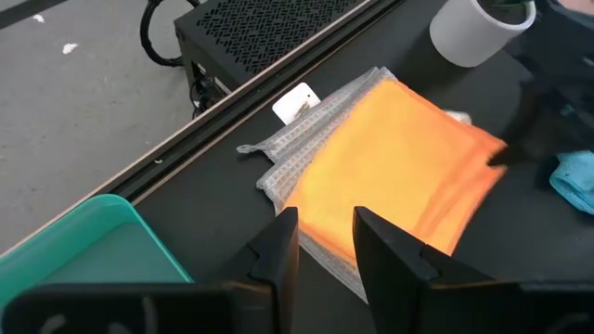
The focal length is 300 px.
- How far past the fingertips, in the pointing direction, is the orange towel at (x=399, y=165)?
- Around 198 mm to go.
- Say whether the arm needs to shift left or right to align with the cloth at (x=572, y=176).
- I'm going with right.
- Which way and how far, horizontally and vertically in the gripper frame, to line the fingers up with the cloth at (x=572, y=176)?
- In the end effector's frame, pointing the fingers straight at the cloth at (x=572, y=176) calls for a shift of 324 mm to the right and 78 mm down.
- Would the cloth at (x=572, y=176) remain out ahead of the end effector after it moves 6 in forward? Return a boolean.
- true
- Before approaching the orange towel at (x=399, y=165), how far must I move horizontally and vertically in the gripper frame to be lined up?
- Move the gripper 93 mm to the right and 47 mm down.
